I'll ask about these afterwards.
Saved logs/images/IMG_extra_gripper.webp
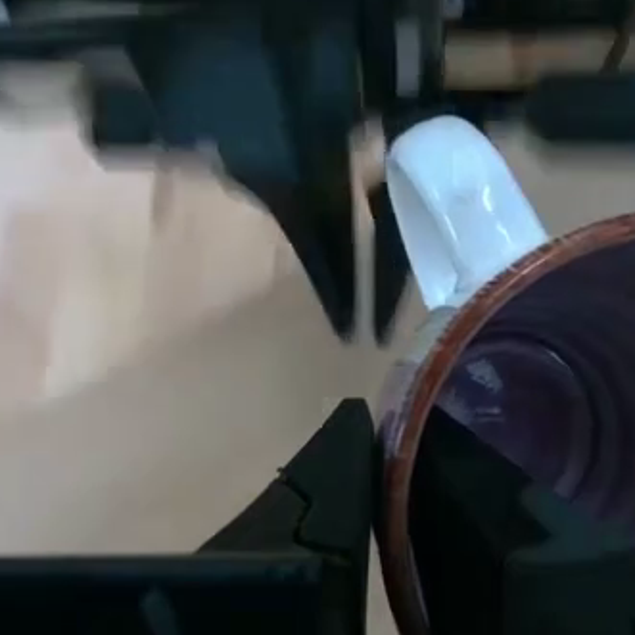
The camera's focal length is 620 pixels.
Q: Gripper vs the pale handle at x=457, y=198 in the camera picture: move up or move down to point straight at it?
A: up
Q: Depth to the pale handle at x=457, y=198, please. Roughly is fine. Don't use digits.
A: ten centimetres
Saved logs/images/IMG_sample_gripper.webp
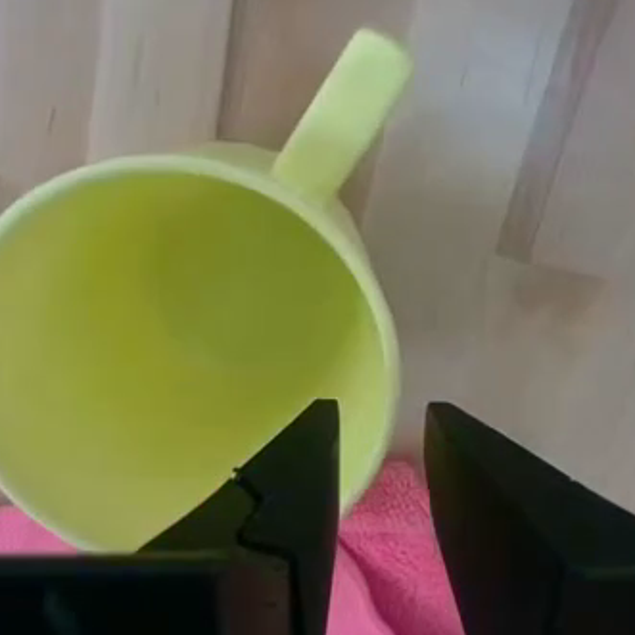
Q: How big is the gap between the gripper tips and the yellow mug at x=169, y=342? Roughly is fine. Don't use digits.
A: twelve centimetres
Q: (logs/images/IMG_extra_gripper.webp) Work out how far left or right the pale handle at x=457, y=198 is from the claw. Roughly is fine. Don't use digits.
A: one centimetre to the right
